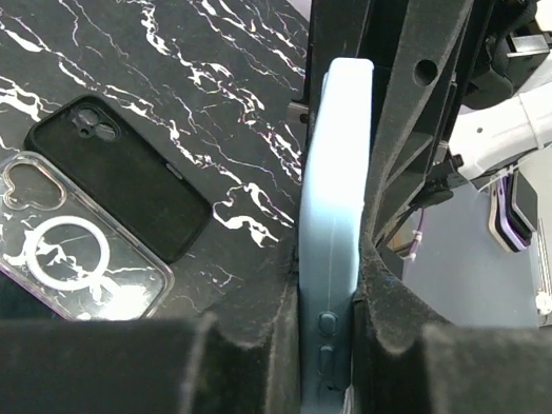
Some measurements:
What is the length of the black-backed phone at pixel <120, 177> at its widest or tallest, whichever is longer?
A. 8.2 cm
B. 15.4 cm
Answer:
B
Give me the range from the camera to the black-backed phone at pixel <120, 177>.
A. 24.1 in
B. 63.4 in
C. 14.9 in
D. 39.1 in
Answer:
C
